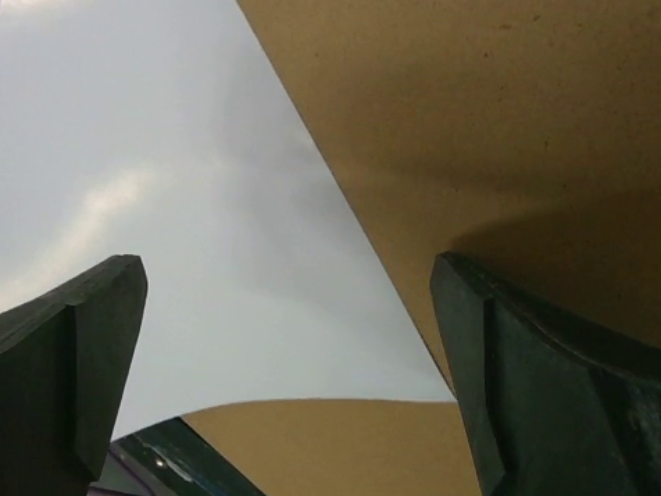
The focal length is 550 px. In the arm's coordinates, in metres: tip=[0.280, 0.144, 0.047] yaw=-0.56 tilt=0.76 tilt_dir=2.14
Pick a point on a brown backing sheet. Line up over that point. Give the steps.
Brown backing sheet: at (506, 42)
Where the gripper would land: (354, 214)
Gap right in the image ≈ 0.037 m
Gap up in the image ≈ 0.061 m
Image right, in the arm's axes = (cos(yaw), sin(yaw)) = (cos(-0.56), sin(-0.56)) = (0.847, -0.531)
Image up, in the arm's axes = (-sin(yaw), cos(yaw)) = (0.531, 0.847)
Move = gap right * image right + gap up * image up = 0.037 * (0.847, -0.531) + 0.061 * (0.531, 0.847) = (0.064, 0.032) m
Goal = tip + move = (0.280, 0.144) + (0.064, 0.032) = (0.344, 0.176) m
Length of the move = sqrt(0.064^2 + 0.032^2) = 0.072 m
Lined up before the move (within 0.02 m)? 0.072 >= 0.02, so no
